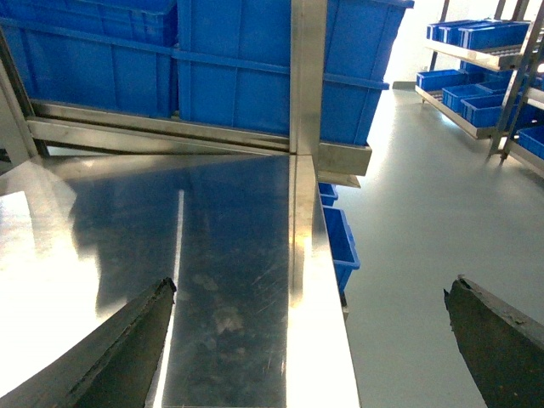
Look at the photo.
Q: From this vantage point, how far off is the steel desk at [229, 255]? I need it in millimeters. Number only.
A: 455
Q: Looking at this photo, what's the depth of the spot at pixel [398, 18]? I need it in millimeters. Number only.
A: 675
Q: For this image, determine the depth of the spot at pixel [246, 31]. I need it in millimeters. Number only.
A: 704
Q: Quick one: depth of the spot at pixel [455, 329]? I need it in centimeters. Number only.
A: 10
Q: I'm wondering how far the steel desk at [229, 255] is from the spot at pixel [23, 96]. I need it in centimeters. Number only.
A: 62
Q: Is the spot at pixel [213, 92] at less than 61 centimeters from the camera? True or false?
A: False.
